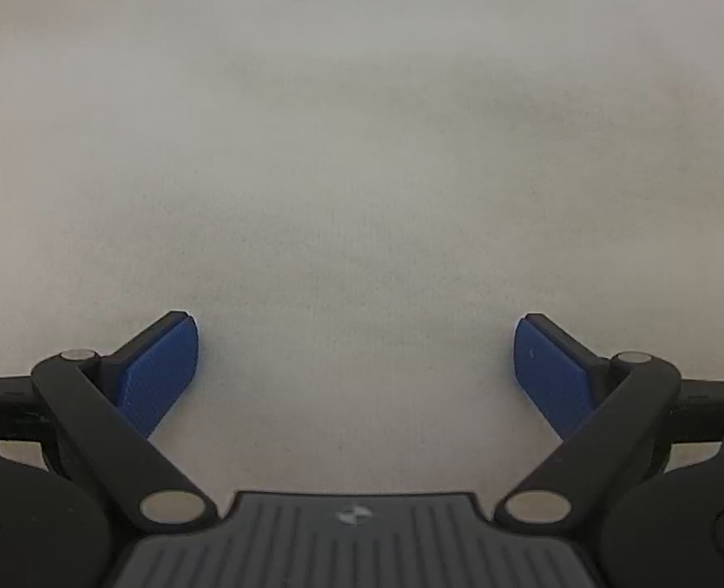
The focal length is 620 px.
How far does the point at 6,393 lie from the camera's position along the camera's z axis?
0.288 ft

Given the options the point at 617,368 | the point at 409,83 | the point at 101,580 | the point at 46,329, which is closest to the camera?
the point at 101,580

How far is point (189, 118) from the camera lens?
195 millimetres

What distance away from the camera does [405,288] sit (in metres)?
0.173

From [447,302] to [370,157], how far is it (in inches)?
2.06

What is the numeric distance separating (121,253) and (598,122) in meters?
0.158

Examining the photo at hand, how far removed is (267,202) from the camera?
0.596 feet

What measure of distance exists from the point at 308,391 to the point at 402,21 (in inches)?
5.64

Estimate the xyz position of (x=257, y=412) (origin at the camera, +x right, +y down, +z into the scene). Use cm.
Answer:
(-2.7, 3.1, 15.9)

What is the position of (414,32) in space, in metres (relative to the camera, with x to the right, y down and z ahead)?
(0.020, -0.096, 0.215)

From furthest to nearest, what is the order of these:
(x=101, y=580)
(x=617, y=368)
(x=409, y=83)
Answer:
(x=409, y=83)
(x=617, y=368)
(x=101, y=580)

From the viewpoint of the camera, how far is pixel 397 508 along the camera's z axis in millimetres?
67

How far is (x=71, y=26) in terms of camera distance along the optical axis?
21.4cm

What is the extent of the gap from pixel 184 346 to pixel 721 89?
0.206 m

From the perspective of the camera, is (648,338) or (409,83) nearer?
(648,338)

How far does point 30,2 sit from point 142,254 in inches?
5.72

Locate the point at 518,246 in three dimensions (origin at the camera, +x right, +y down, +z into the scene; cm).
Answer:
(4.5, -1.3, 17.7)

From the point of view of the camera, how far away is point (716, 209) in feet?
0.589

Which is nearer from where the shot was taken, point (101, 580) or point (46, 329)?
point (101, 580)

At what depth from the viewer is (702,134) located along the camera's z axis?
0.625ft

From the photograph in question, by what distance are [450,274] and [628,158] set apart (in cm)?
7.4

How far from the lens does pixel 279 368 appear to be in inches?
6.44

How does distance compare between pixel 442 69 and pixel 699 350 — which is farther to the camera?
pixel 442 69
